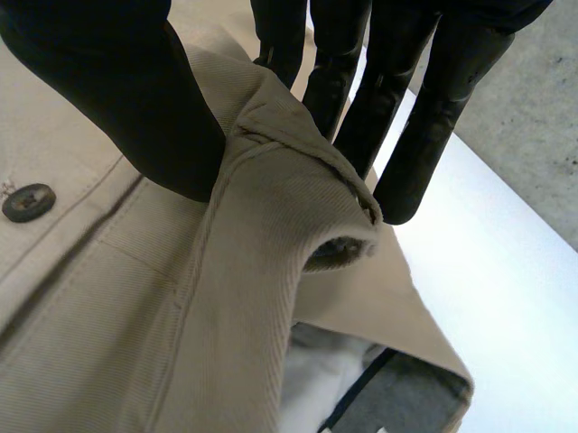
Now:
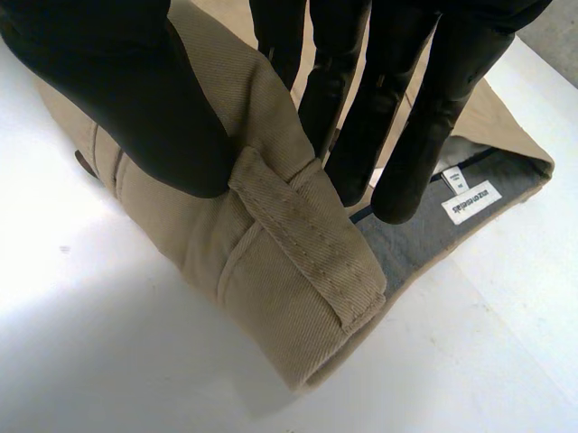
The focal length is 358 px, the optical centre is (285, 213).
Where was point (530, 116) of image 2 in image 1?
[464, 224]
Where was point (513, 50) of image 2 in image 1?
[448, 146]
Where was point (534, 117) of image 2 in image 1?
[468, 225]
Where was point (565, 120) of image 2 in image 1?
[501, 228]
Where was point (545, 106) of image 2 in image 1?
[480, 212]
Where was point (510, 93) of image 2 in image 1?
[443, 196]
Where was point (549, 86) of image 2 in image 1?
[484, 187]
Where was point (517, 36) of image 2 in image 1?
[453, 130]
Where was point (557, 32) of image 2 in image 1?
[490, 130]
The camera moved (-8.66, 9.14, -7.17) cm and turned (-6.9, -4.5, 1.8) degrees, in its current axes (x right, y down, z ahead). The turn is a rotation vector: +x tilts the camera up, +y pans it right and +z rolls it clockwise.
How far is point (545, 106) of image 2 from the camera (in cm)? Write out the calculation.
In image 1: (480, 212)
Lens distortion: small
With the camera's turn undone = (480, 212) rotated by (6.9, 4.5, -1.8) degrees = (519, 161)
Disparity in y = 161 - 106 = 55 px
Pixels from centre = 161 - 213 = -52 px
Depth = (focal length * move down - pixels from centre * move ahead) / disparity = (358 * 9.14 - (-52) * (-7.17)) / 55 = (3272.12 - 372.84) / 55 = 2899.28 / 55 = 52.7 cm
